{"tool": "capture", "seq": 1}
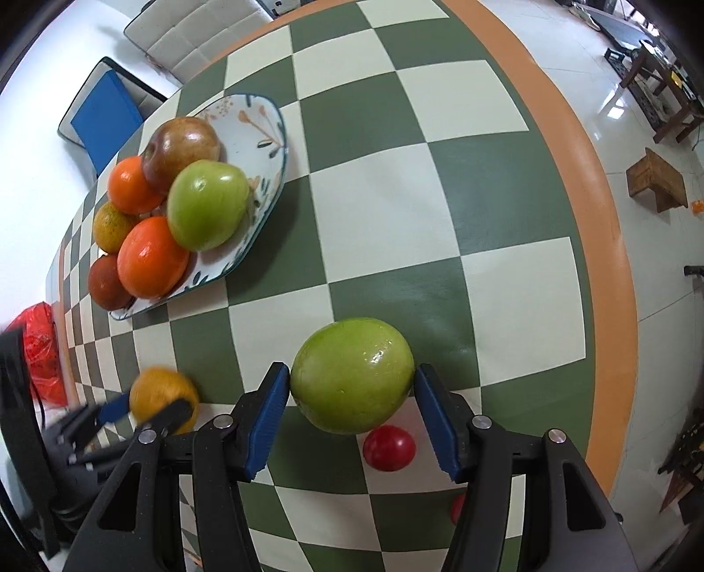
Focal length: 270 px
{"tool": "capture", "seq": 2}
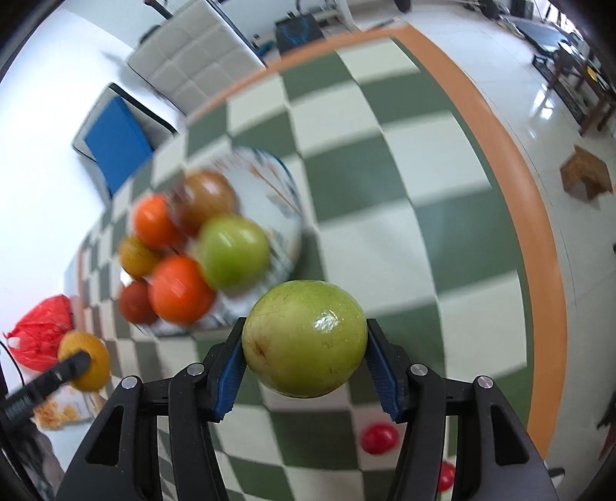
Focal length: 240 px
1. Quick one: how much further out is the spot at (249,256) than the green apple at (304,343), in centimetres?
Approx. 7.5 cm.
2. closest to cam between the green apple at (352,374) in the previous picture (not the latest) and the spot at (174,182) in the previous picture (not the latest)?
The green apple at (352,374) in the previous picture (not the latest).
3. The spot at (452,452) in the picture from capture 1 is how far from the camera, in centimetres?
Approx. 6.3 cm.
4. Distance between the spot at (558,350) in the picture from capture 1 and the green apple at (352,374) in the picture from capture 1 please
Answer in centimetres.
Approx. 12.5 cm.
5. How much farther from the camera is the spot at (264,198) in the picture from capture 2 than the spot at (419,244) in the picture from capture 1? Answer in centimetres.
5.4 cm.
